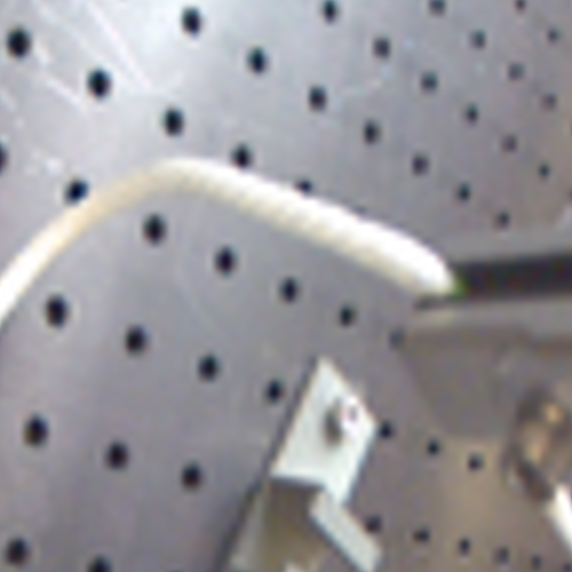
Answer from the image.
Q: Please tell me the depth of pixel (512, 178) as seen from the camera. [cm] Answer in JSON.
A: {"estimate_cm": 33.8}
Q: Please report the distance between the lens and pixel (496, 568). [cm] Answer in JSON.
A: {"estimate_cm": 32.7}
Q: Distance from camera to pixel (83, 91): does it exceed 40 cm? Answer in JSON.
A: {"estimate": false}
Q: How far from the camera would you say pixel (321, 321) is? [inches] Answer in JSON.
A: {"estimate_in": 10.8}
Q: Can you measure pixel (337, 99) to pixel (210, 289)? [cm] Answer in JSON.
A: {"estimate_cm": 7.1}
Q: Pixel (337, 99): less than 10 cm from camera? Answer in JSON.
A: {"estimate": false}
